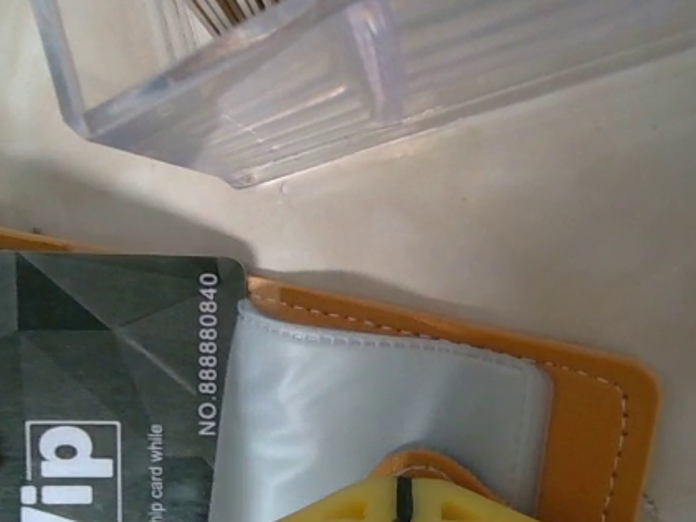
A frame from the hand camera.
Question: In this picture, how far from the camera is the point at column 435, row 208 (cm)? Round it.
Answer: 10cm

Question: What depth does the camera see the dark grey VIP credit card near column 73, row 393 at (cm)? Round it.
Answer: 11cm

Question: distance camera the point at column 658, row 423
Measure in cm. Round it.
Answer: 9cm

